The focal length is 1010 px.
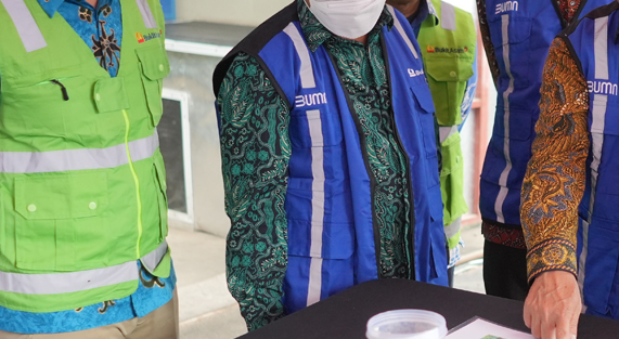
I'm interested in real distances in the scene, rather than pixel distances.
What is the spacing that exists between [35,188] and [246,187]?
43 cm

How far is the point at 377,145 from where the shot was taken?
2163mm

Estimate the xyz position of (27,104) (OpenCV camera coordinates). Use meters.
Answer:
(-0.56, -0.13, 2.10)

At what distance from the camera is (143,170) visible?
7.48 ft

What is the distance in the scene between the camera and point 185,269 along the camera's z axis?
515cm

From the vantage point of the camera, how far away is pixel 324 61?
216 centimetres

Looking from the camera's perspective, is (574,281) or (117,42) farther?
(117,42)

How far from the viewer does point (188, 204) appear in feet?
18.9

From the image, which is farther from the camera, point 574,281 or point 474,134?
point 474,134

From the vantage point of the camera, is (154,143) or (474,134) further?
(474,134)

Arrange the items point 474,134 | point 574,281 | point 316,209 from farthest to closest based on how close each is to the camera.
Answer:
point 474,134
point 316,209
point 574,281

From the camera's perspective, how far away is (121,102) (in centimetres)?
222

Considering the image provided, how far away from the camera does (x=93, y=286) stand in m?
2.20

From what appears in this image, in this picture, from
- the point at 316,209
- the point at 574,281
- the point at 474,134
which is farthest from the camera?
the point at 474,134

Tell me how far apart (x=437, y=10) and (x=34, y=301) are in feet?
4.87

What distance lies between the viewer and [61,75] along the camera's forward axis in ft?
6.97

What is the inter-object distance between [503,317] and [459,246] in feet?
3.05

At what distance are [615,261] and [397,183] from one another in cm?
49

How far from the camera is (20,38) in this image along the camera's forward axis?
2.10 m

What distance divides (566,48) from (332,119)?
0.51m

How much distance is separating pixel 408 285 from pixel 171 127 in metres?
3.79

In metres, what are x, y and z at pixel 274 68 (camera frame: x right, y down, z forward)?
(-0.07, -0.21, 2.10)

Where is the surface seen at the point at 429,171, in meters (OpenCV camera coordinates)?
(0.27, 0.01, 2.24)
